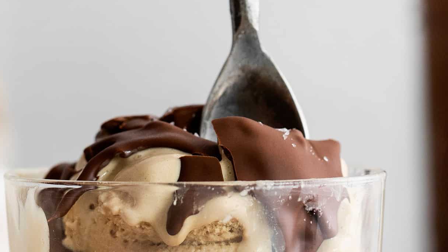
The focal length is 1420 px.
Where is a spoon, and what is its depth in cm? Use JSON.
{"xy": [246, 54], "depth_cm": 35.7}
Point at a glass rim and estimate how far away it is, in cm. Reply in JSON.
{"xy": [224, 183], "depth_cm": 29.5}
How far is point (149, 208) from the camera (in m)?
0.297
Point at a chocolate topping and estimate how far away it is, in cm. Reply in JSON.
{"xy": [205, 168], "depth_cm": 30.3}
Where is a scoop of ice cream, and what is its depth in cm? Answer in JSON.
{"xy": [193, 203], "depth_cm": 29.5}
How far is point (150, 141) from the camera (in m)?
0.315
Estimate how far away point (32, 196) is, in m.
0.314
